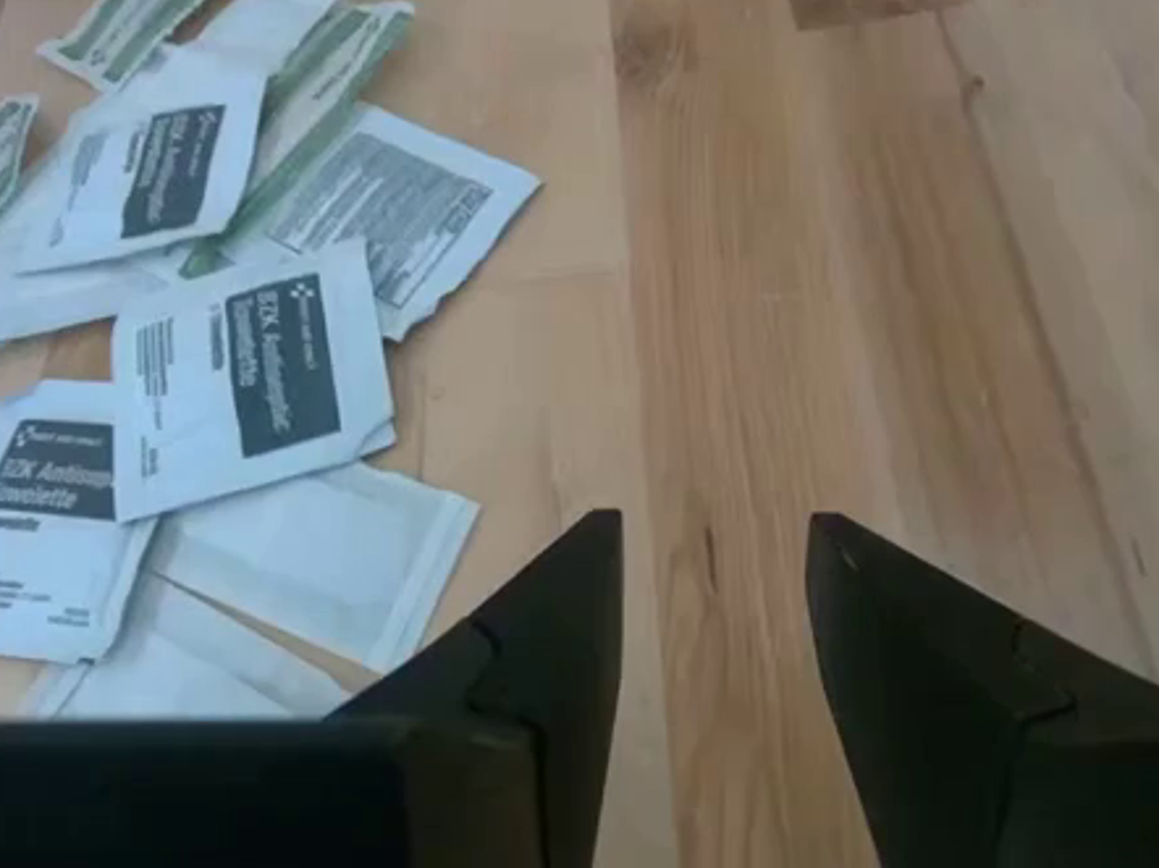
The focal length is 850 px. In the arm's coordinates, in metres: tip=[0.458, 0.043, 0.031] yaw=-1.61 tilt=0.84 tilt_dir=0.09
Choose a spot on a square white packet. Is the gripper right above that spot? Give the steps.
Square white packet: pixel (24, 554)
Spot straight below the gripper: (741, 608)
Error right in the picture ≈ -0.139 m
Error up in the picture ≈ 0.014 m
Picture right, in the arm's axes = (cos(yaw), sin(yaw)) = (cos(-1.61), sin(-1.61)) = (-0.039, -0.999)
Picture up, in the arm's axes = (-sin(yaw), cos(yaw)) = (0.999, -0.039)
Move = error right * picture right + error up * picture up = -0.139 * (-0.039, -0.999) + 0.014 * (0.999, -0.039) = (0.019, 0.138) m
New position = tip + move = (0.458, 0.043) + (0.019, 0.138) = (0.477, 0.181) m
Distance to move = sqrt(0.019^2 + 0.138^2) = 0.139 m
Lined up (within 0.02 m)? 0.139 >= 0.02, so no
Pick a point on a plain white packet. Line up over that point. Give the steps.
Plain white packet: pixel (323, 552)
Spot straight below the gripper: (741, 608)
Error right in the picture ≈ -0.077 m
Error up in the picture ≈ 0.013 m
Picture right, in the arm's axes = (cos(yaw), sin(yaw)) = (cos(-1.61), sin(-1.61)) = (-0.039, -0.999)
Picture up, in the arm's axes = (-sin(yaw), cos(yaw)) = (0.999, -0.039)
Move = error right * picture right + error up * picture up = -0.077 * (-0.039, -0.999) + 0.013 * (0.999, -0.039) = (0.016, 0.076) m
New position = tip + move = (0.458, 0.043) + (0.016, 0.076) = (0.474, 0.119) m
Distance to move = sqrt(0.016^2 + 0.076^2) = 0.078 m
Lined up to begin with (within 0.02 m)? 0.078 >= 0.02, so no
